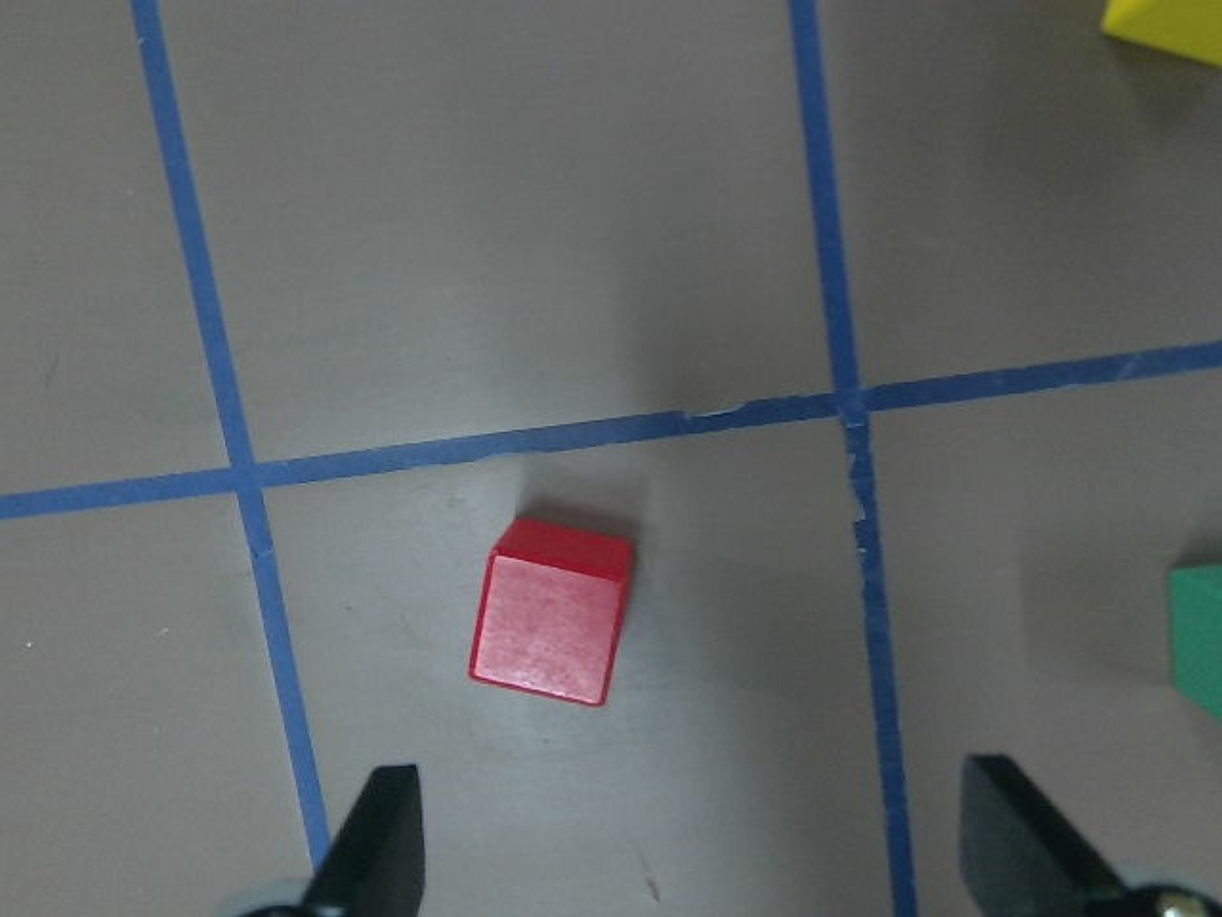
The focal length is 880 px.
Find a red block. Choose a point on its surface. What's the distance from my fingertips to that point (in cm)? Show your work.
Where the fingertips would meet: at (684, 778), depth ≈ 16.0 cm
Red block: at (554, 600), depth ≈ 29.0 cm
Ahead = object depth − fingertip depth = 29.0 − 16.0 = 13.0 cm
Right of the fingertips ≈ -3.3 cm
Down from the fingertips ≈ -1.1 cm
Distance = √(ahead² + right² + down²) = √(13.0² + (-3.3)² + (-1.1)²) = 13.5 cm
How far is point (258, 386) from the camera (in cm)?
33.2
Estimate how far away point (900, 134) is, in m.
0.307
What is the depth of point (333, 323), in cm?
32.6
